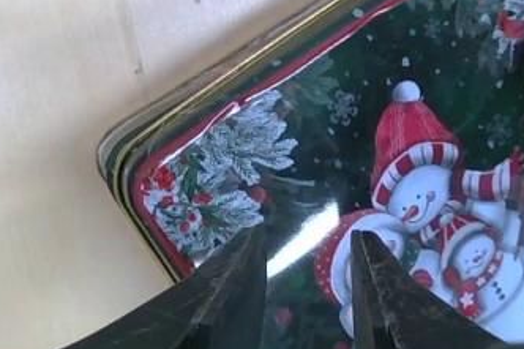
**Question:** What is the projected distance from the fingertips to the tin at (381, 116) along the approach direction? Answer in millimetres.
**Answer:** Depth-wise, along the approach, the tin at (381, 116) lies in front of the fingers by 60 mm.

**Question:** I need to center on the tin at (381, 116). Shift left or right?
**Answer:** In this image, the tin at (381, 116) sits on the gripper's right.

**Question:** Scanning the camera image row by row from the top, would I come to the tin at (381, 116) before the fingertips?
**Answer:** Yes.

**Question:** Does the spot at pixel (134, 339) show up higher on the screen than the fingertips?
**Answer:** No.

